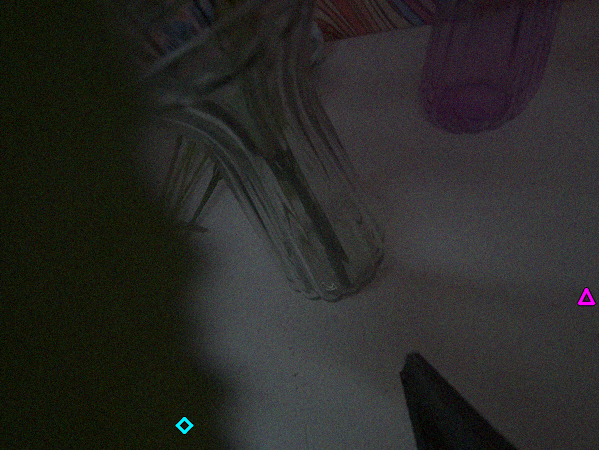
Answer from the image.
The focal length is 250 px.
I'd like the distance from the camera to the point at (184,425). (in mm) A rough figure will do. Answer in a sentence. It's 80 millimetres away.
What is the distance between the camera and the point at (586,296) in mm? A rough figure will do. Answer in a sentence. The point at (586,296) sits about 177 millimetres away.
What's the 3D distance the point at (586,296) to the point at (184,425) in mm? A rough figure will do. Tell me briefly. About 257 millimetres.
